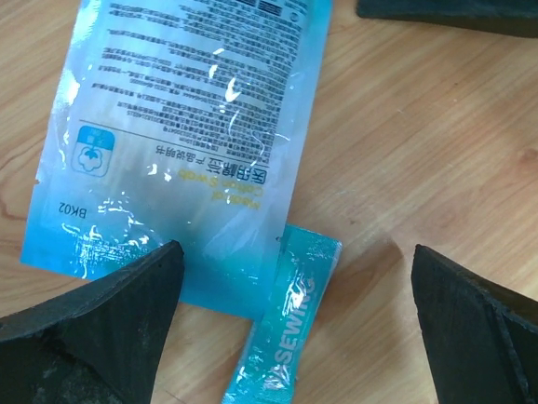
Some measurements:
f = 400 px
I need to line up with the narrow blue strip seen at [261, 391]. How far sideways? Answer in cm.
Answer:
left 1.3 centimetres
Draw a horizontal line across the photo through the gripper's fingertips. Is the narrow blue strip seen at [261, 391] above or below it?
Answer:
below
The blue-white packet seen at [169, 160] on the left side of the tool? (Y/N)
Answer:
Y
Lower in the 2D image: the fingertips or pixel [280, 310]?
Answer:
pixel [280, 310]
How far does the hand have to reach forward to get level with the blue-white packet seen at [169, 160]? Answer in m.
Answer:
0.023 metres
